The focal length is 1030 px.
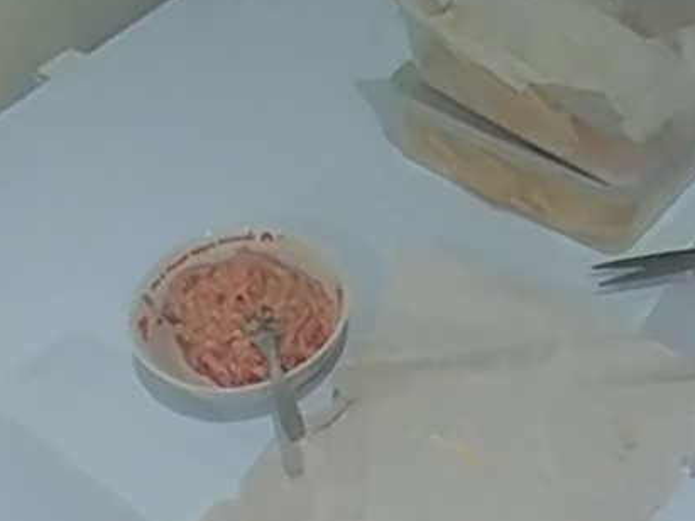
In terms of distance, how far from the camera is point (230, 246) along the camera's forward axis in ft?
2.464

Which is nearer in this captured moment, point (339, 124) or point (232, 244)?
point (232, 244)

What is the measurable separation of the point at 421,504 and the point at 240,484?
117 millimetres

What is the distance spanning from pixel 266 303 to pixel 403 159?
8.26 inches

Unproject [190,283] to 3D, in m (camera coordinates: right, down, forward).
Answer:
(-0.109, 0.017, 0.727)

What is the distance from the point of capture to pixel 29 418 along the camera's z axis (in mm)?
690

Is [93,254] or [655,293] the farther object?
[93,254]

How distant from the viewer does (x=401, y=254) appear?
0.709 metres

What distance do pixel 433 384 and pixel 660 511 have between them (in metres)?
0.167

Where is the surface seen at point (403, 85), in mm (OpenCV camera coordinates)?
(45, -137, 820)

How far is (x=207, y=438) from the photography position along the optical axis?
0.682m

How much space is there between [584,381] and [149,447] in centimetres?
28.9

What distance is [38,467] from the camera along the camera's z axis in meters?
0.599

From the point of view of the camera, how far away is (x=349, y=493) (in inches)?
25.35

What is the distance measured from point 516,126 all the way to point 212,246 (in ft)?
0.775

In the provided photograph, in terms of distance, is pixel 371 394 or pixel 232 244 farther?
pixel 232 244

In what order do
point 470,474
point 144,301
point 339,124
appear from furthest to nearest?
point 339,124, point 144,301, point 470,474

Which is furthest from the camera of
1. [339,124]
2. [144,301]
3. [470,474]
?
[339,124]

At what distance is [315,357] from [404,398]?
67mm

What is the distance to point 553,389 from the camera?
659mm

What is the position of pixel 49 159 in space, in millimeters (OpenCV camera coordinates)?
(-273, -91, 984)

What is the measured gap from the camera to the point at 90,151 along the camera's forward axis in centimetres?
99.2

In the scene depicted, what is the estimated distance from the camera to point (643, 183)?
0.696 metres
